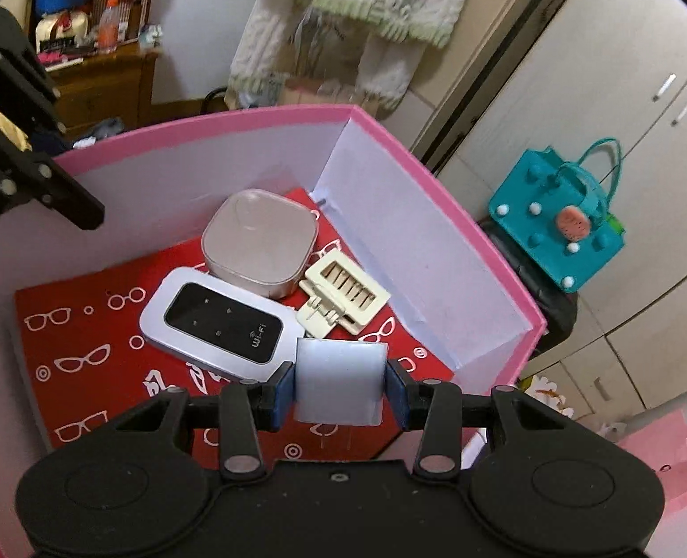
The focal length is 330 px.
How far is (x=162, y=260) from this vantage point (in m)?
0.211

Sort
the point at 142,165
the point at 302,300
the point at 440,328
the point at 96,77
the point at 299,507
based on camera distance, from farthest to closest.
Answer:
1. the point at 96,77
2. the point at 440,328
3. the point at 302,300
4. the point at 142,165
5. the point at 299,507

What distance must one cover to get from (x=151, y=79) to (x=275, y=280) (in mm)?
973

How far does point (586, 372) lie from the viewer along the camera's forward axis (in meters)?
0.842

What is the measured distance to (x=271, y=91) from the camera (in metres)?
0.987

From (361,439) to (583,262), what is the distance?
703 millimetres

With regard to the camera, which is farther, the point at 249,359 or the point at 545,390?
the point at 545,390

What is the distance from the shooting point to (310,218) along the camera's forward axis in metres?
0.241

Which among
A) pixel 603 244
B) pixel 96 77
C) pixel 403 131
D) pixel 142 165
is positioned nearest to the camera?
pixel 142 165

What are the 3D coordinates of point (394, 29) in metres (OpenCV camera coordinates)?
(0.145, -0.705, 0.729)

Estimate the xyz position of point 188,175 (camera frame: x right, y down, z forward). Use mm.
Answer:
(-95, -65, 180)

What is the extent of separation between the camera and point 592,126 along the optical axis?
1.915ft

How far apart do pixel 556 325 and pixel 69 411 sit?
86.5 cm

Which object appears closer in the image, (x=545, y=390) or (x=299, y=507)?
(x=299, y=507)

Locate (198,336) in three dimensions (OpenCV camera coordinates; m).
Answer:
(-0.086, 0.034, 0.181)

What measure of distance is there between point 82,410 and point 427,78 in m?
1.198

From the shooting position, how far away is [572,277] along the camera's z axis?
0.645 m

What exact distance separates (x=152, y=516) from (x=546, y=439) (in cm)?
7.9

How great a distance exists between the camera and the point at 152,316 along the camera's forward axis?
0.177 meters

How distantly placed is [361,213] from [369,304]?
0.271 feet

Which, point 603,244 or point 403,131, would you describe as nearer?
point 603,244

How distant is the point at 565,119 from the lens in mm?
628

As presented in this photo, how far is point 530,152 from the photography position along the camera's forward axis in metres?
0.593
